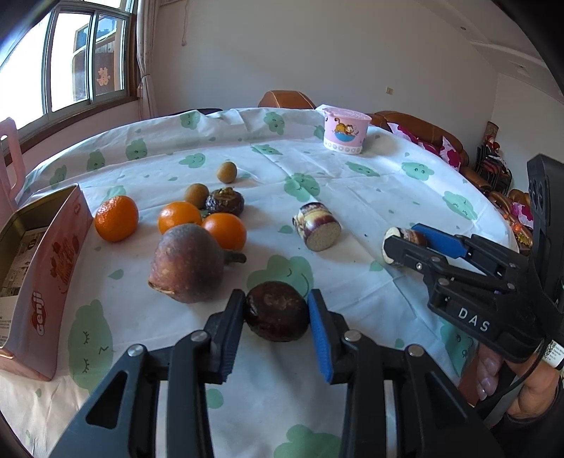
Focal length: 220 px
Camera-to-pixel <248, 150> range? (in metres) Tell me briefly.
About 0.350m.

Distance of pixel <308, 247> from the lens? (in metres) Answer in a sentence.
That's 0.170m.

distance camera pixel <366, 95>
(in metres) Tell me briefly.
Looks like 2.045m.

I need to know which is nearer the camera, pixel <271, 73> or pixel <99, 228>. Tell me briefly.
pixel <99, 228>

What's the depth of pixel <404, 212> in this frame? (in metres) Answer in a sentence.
It's roughly 0.238m from the lens.

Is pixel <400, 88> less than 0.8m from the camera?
nope

